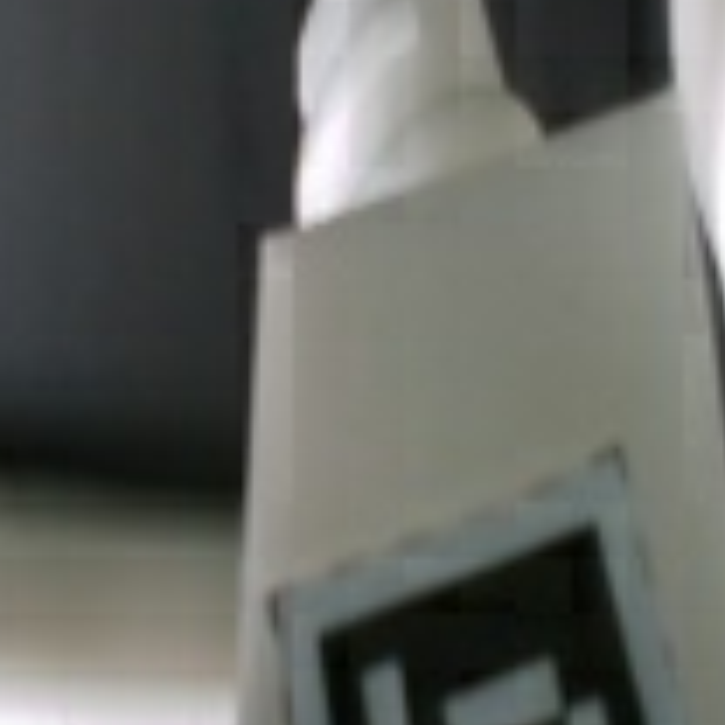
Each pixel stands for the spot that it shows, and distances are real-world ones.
> How much distance lies between point (108, 463) and point (205, 247), point to point? Reply in plain English.
The actual distance between point (108, 463) and point (205, 247) is close to 31 mm.
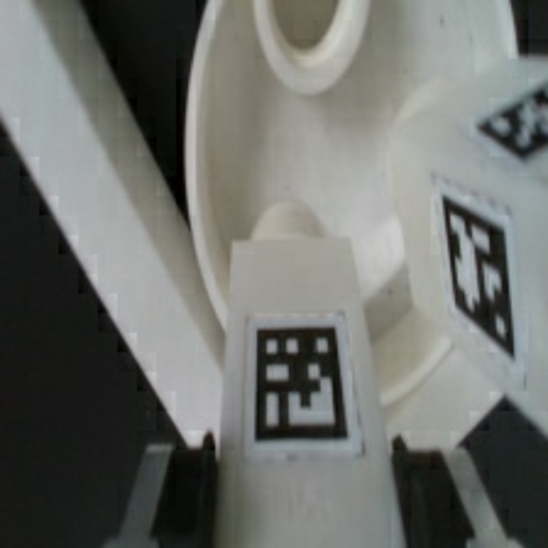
> How much distance lies between point (160, 172) and point (387, 377), point to point? Reply in plain English.
The actual distance between point (160, 172) and point (387, 377) is close to 93 mm.
